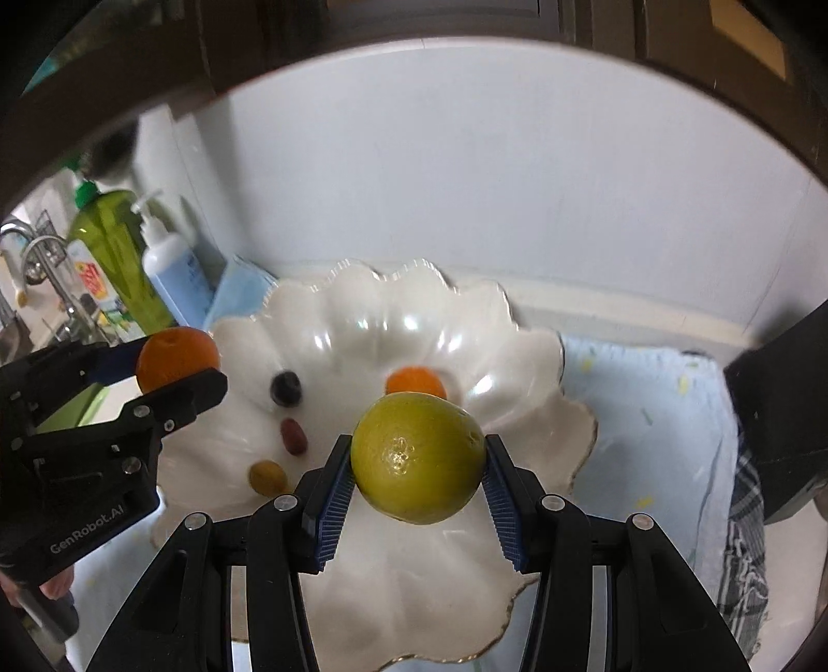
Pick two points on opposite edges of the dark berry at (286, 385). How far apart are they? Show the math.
Physical span ≈ 2.9 cm
Opposite edges: (286, 370), (286, 407)
Span in pixels = 407 − 370 = 37 px
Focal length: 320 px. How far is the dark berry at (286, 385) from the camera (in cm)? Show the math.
Distance = focal length × physical span ÷ span in pixels = 320 × 2.9 ÷ 37 = 25.1 cm
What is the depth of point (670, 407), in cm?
20.2
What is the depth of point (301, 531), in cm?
6.8
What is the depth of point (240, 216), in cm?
26.2
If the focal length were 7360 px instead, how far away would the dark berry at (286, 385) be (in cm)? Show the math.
Distance = focal length × physical span ÷ span in pixels = 7360 × 2.9 ÷ 37 = 576.9 cm
